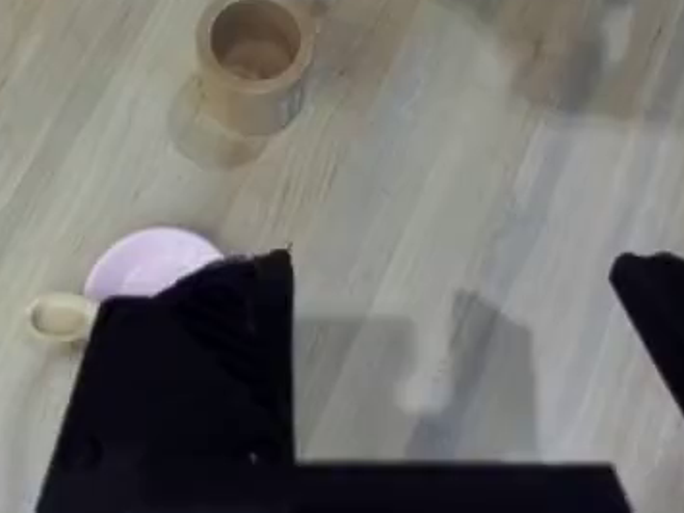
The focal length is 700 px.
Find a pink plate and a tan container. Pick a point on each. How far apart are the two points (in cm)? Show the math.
Pink plate: at (157, 255), depth ≈ 36.2 cm
Tan container: at (255, 26), depth ≈ 36.0 cm
Offset across the image ≈ 12.8 cm
Depth offset = 36.2 − 36.0 = 0.2 cm
Distance = √(offset across the image² + depth offset²) = √(12.8² + 0.2²) = 12.8 cm
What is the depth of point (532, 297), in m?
0.378
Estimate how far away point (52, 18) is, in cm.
39.7
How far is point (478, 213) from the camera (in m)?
0.387
